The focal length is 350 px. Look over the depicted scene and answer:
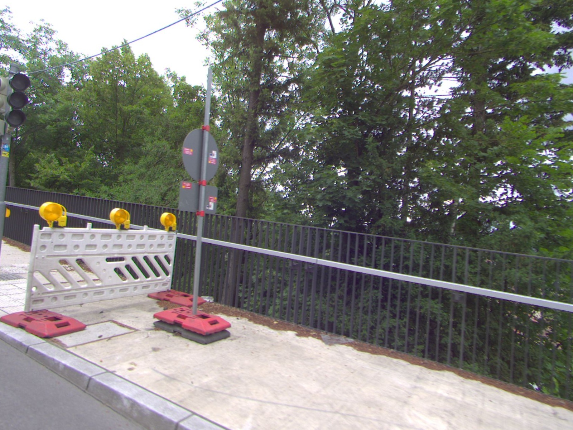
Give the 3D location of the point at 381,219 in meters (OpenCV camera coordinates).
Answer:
(2.03, 0.10, 7.49)

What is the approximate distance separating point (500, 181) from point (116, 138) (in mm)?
16473

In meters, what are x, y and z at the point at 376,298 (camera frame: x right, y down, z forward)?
(1.66, 1.47, 6.42)

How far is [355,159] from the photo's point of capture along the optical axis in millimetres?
7407

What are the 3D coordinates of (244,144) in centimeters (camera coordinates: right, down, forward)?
(-117, -186, 982)

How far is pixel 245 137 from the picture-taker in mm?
9849

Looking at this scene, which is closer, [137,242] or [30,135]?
[137,242]

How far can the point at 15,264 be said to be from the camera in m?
7.06

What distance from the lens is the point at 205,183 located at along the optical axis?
4207 millimetres

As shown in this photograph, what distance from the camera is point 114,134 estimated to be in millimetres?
20484

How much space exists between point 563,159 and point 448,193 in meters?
2.89

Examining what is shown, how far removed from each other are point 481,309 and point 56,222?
7096mm

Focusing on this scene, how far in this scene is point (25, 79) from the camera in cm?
580

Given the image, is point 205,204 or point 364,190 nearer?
point 205,204

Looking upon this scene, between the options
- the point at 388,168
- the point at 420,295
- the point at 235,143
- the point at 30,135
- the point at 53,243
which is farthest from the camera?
the point at 30,135

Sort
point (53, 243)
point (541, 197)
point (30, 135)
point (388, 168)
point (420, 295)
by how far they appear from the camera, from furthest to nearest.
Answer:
point (30, 135) → point (541, 197) → point (420, 295) → point (388, 168) → point (53, 243)

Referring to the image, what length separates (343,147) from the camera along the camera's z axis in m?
7.78

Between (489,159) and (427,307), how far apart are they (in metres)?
5.45

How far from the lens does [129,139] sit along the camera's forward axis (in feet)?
60.8

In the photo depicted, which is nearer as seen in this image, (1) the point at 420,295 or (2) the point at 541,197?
(1) the point at 420,295

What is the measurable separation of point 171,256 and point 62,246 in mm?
1717

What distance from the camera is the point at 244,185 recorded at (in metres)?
9.68

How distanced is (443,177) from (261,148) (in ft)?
16.9
